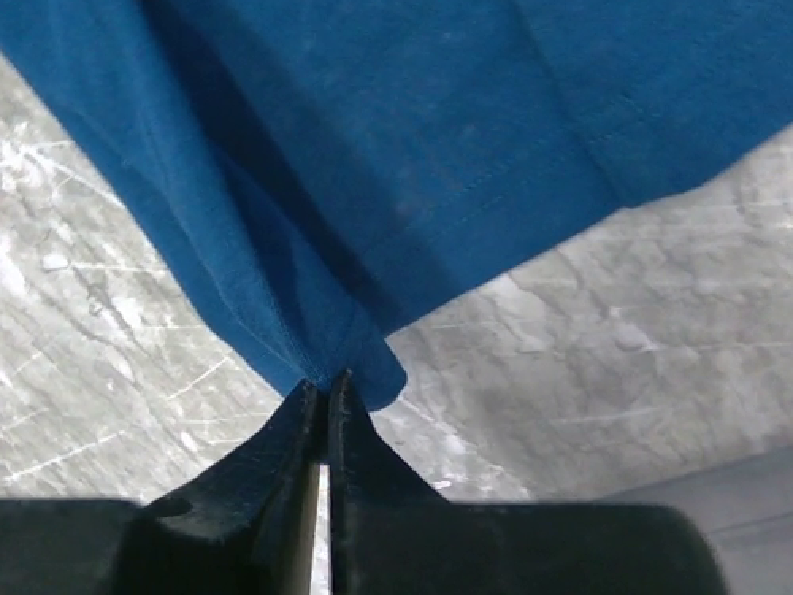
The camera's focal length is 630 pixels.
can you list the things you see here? blue fabric, a dark two-fingered gripper, a streaky grey surface and a plain grey strip in the bottom right corner.
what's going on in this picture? a dark gripper is pinching the corner of a blue piece of fabric that's lying on a mottled grey surface.
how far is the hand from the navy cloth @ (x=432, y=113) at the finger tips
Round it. Approx. 7cm.
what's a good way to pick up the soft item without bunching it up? pinch it gently near two corners and lift slowly so it hangs flat.
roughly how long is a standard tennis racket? about 27 inches, or around 69 cm.
